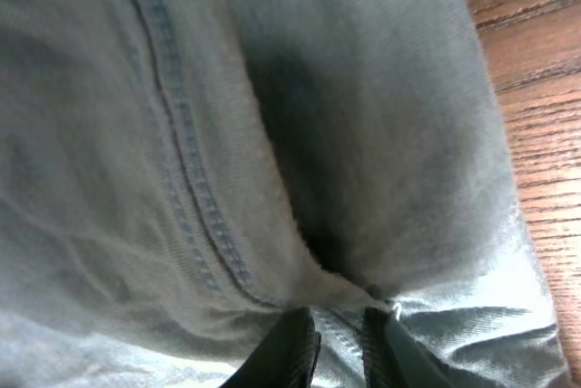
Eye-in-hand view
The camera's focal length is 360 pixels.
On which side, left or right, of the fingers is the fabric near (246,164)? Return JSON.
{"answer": "left"}
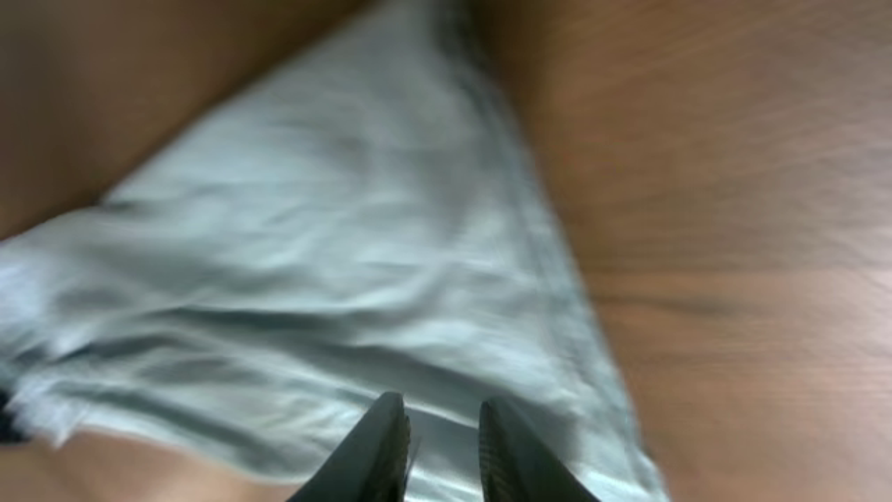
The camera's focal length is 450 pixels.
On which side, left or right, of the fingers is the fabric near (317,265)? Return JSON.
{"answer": "left"}
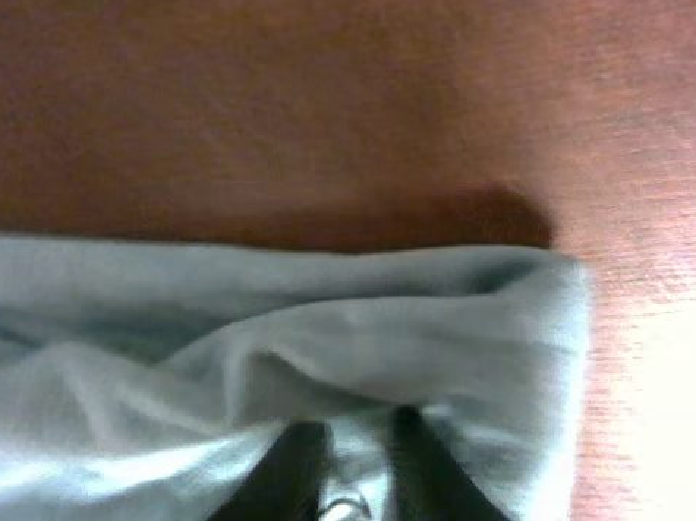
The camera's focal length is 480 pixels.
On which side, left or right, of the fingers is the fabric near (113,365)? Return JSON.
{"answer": "left"}
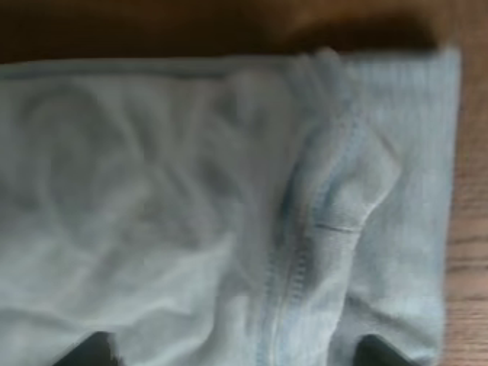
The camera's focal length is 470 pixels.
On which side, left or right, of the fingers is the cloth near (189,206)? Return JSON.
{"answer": "left"}
